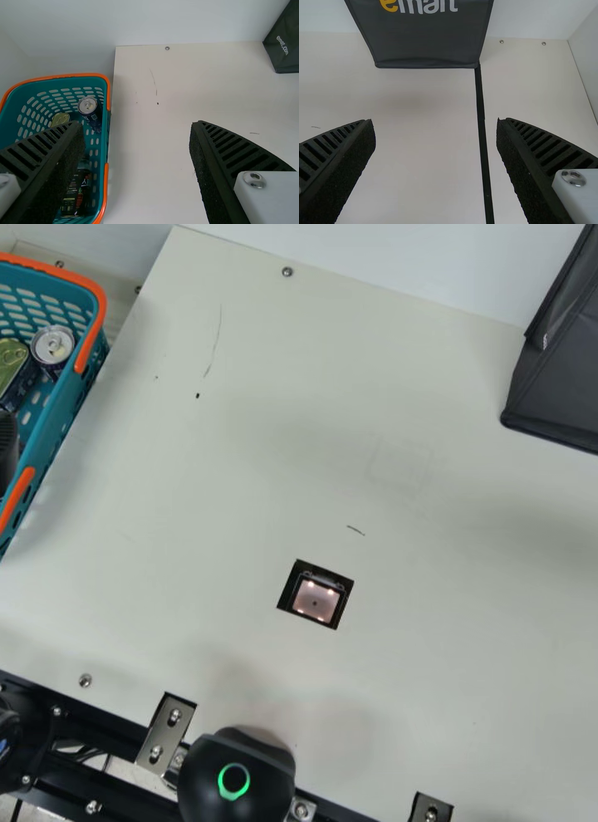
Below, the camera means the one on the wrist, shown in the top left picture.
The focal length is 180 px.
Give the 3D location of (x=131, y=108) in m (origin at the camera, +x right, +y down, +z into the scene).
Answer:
(-0.049, -0.002, 0.497)

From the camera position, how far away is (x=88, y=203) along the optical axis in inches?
19.42

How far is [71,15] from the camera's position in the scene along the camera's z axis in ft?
1.646

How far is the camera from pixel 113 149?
448 mm

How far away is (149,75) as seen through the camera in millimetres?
546

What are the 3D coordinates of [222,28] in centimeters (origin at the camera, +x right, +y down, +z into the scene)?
(22.5, -24.8, 55.3)

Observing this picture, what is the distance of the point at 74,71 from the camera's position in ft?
2.284

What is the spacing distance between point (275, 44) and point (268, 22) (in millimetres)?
73

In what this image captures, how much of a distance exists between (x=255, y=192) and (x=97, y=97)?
0.545 m

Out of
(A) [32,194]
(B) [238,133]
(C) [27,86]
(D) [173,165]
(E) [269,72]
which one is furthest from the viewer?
(E) [269,72]

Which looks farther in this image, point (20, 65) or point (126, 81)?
point (20, 65)

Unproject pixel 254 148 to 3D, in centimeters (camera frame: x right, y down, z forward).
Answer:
(5.0, 1.9, 8.6)

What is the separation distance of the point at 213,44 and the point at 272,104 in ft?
0.836

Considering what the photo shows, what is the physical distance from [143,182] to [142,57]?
36.8 cm

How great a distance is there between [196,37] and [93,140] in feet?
1.547

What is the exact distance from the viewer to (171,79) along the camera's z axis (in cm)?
53.5

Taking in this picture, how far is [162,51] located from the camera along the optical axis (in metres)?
0.585

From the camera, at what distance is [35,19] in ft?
1.667

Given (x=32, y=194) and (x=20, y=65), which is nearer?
(x=32, y=194)

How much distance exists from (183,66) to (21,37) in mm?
502

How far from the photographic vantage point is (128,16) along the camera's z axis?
0.511 metres

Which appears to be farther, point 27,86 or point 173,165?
point 27,86

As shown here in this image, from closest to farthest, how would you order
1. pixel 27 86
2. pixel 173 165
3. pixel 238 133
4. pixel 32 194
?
pixel 32 194 → pixel 173 165 → pixel 238 133 → pixel 27 86
